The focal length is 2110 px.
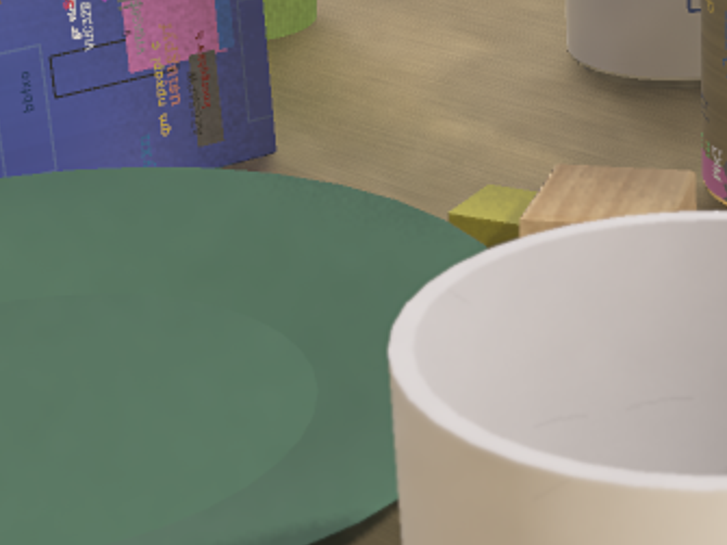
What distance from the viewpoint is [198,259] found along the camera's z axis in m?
0.521

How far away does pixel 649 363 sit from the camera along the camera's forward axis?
301 millimetres

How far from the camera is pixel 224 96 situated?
1.960ft

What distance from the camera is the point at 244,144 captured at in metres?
0.606

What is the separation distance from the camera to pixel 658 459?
0.308 m
